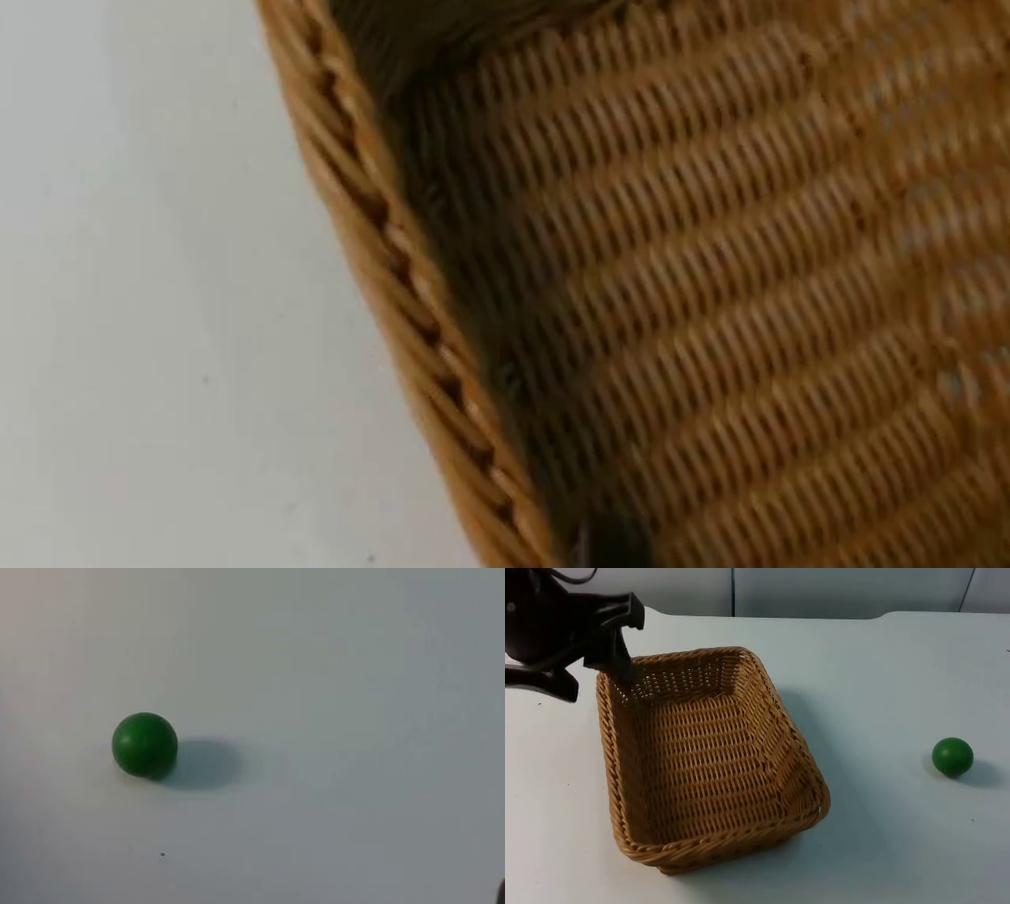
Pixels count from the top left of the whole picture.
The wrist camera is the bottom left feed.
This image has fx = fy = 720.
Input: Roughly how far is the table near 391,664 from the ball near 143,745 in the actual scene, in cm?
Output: about 20.4 centimeters
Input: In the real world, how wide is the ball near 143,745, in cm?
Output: about 4.2 centimeters
